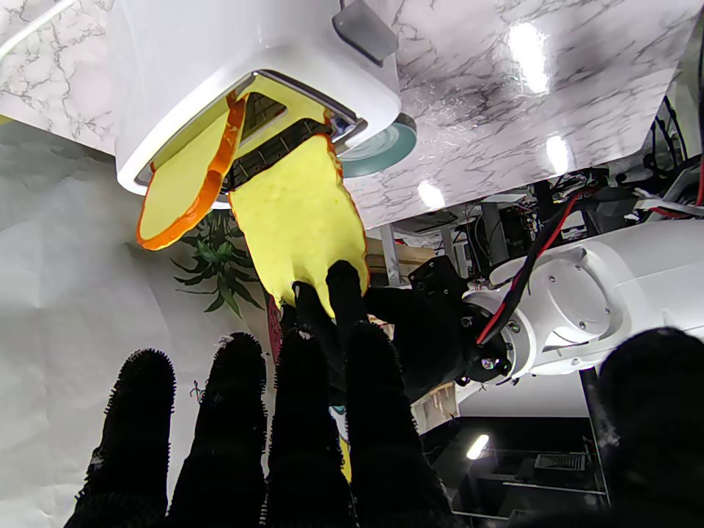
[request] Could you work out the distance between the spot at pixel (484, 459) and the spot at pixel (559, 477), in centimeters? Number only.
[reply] 84.2
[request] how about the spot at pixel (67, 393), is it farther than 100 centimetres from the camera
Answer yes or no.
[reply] no
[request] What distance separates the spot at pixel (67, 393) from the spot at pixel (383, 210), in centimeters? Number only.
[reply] 78.5
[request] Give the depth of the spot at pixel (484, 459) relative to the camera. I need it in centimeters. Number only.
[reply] 551.6
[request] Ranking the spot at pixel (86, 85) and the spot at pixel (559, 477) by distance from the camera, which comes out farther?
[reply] spot at pixel (559, 477)
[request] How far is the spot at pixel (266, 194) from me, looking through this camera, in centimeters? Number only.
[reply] 31.3
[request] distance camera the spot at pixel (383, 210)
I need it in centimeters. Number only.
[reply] 102.9
